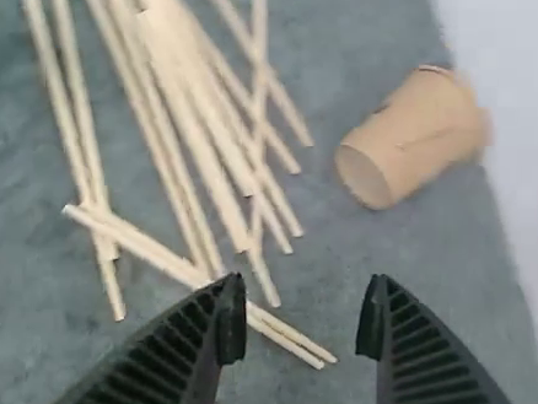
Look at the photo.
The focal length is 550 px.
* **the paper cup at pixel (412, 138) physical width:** 6 cm.
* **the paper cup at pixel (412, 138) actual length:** 10 cm.
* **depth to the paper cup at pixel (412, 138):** 35 cm.
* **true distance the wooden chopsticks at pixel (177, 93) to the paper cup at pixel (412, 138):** 15 cm.
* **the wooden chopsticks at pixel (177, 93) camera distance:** 33 cm.
